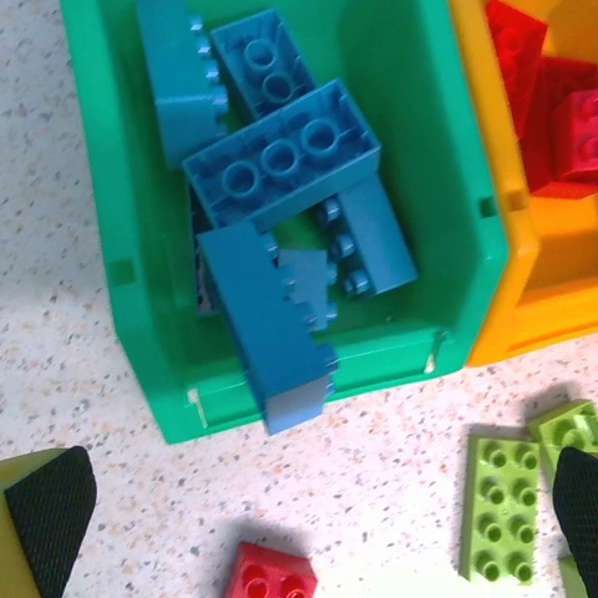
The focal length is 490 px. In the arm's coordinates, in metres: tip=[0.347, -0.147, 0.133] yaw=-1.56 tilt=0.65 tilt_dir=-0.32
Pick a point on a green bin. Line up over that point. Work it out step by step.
Green bin: pixel (455, 187)
Going straight down, the gripper lands at: (280, 434)
Gap right in the image ≈ 0.055 m
Gap up in the image ≈ 0.079 m
Image right, in the arm's axes = (cos(yaw), sin(yaw)) = (cos(-1.56), sin(-1.56)) = (0.011, -1.000)
Image up, in the arm's axes = (-sin(yaw), cos(yaw)) = (1.000, 0.011)
Move = gap right × image right + gap up × image up = 0.055 × (0.011, -1.000) + 0.079 × (1.000, 0.011) = (0.080, -0.054) m
New position = tip + move = (0.347, -0.147) + (0.080, -0.054) = (0.427, -0.201) m
Distance to move = √(0.080² + (-0.054)²) = 0.097 m
Lined up before the move (within 0.02 m)? 0.097 ≥ 0.02, so no
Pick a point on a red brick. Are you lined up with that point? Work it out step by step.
Red brick: pixel (272, 576)
Going straight down, the gripper lands at: (280, 434)
Gap right in the image ≈ 0.003 m
Gap up in the image ≈ -0.060 m
Image right, in the arm's axes = (cos(yaw), sin(yaw)) = (cos(-1.56), sin(-1.56)) = (0.011, -1.000)
Image up, in the arm's axes = (-sin(yaw), cos(yaw)) = (1.000, 0.011)
Move = gap right × image right + gap up × image up = 0.003 × (0.011, -1.000) + (-0.060) × (1.000, 0.011) = (-0.060, -0.004) m
New position = tip + move = (0.347, -0.147) + (-0.060, -0.004) = (0.287, -0.151) m
Distance to move = √((-0.060)² + (-0.004)²) = 0.060 m
Lined up (within 0.02 m)? 0.060 ≥ 0.02, so no
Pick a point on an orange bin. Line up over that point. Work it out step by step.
Orange bin: pixel (592, 299)
Going straight down, the gripper lands at: (280, 434)
Gap right in the image ≈ 0.132 m
Gap up in the image ≈ 0.048 m
Image right, in the arm's axes = (cos(yaw), sin(yaw)) = (cos(-1.56), sin(-1.56)) = (0.011, -1.000)
Image up, in the arm's axes = (-sin(yaw), cos(yaw)) = (1.000, 0.011)
Move = gap right × image right + gap up × image up = 0.132 × (0.011, -1.000) + 0.048 × (1.000, 0.011) = (0.049, -0.131) m
New position = tip + move = (0.347, -0.147) + (0.049, -0.131) = (0.396, -0.278) m
Distance to move = √(0.049² + (-0.131)²) = 0.140 m
Lined up before the move (within 0.02 m)? 0.140 ≥ 0.02, so no
